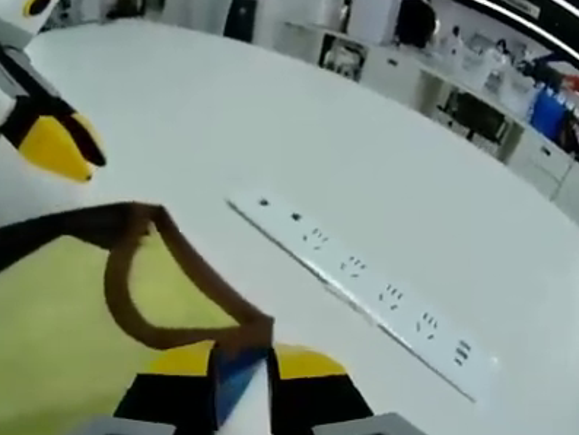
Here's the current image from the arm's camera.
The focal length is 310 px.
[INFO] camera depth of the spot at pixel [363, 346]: 0.208 m
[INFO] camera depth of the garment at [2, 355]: 0.113 m
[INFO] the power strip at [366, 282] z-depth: 0.255 m
